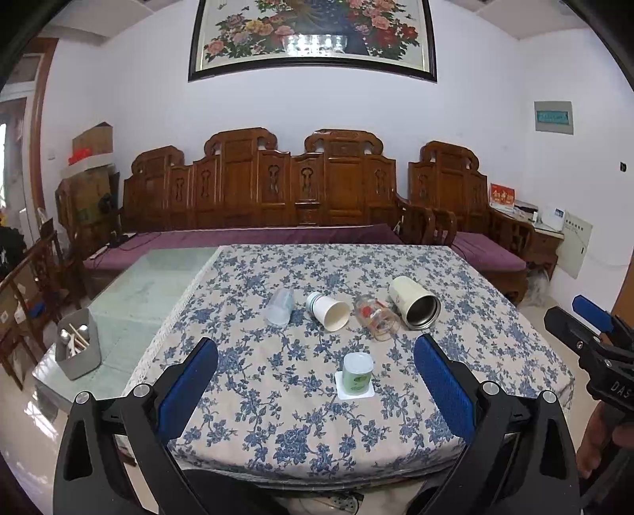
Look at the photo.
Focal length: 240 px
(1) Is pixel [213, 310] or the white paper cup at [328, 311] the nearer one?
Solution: the white paper cup at [328, 311]
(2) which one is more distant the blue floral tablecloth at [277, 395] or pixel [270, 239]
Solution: pixel [270, 239]
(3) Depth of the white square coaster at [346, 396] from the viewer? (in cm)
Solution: 36.6 cm
